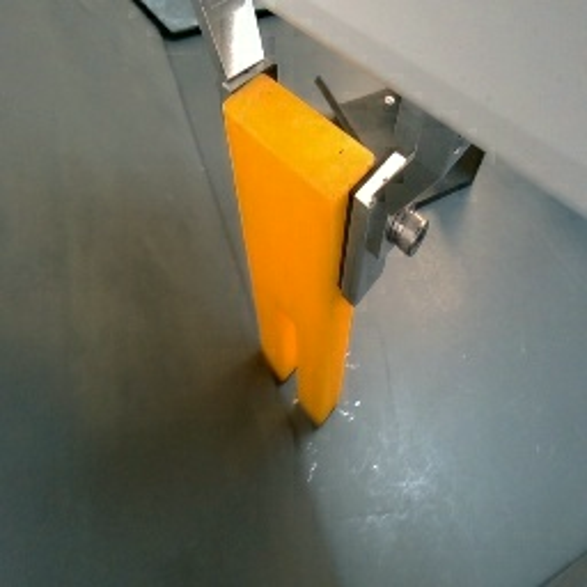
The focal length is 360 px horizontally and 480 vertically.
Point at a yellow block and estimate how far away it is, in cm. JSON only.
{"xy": [296, 173], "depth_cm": 11.1}
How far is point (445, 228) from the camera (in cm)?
30.3
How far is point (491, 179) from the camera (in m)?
0.328
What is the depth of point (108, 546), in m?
0.122
